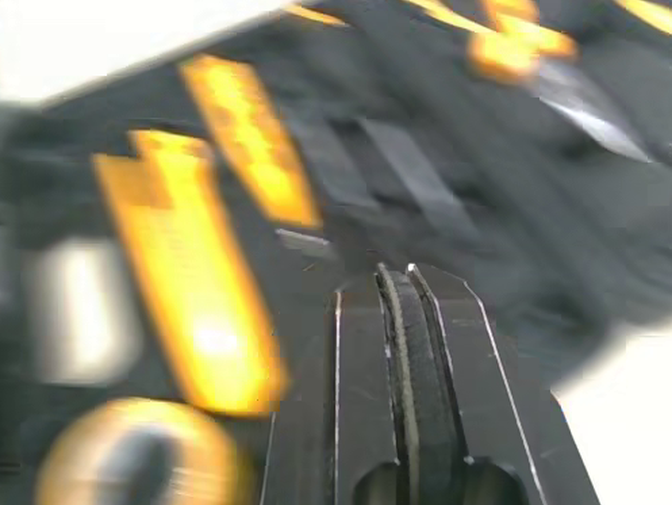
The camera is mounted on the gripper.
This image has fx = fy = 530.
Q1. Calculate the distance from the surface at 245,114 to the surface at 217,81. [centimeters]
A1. 3.0cm

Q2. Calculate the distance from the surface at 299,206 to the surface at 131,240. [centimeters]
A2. 6.5cm

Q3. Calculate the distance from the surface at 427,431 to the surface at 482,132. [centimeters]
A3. 17.6cm

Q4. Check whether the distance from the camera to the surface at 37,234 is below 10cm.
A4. no

